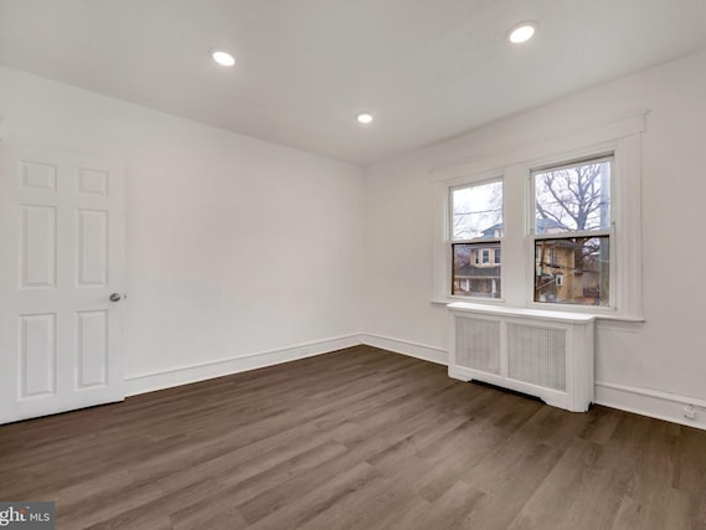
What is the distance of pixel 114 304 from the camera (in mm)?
3035

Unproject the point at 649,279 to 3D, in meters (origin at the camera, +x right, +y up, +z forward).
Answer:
(2.46, -0.12, 2.57)

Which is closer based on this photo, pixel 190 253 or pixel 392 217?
pixel 190 253

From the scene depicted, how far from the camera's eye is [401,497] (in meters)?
1.73

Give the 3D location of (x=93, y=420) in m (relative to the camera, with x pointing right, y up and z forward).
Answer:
(-2.07, -1.24, 2.68)

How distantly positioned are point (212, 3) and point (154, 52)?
79 centimetres

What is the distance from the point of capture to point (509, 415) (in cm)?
266

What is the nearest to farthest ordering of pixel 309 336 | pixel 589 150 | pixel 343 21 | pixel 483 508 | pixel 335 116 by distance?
pixel 483 508 < pixel 343 21 < pixel 589 150 < pixel 335 116 < pixel 309 336

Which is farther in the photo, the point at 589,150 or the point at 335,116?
the point at 335,116

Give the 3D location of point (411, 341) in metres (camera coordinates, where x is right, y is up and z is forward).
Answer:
(0.82, -1.07, 4.45)

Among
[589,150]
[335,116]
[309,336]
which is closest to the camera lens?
[589,150]

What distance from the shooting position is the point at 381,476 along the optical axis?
1.91m

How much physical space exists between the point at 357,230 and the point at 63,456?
3987 millimetres

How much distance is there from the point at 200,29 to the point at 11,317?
8.62ft

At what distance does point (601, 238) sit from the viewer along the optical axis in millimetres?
2881

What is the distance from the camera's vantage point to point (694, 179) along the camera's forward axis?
2363mm

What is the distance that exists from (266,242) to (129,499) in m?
2.83

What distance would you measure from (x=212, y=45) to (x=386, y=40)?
4.12 ft

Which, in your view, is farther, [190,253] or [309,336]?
[309,336]

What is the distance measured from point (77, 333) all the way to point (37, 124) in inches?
70.3

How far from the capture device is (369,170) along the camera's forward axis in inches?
202

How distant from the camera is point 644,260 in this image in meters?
2.58

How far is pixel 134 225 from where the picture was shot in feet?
10.6
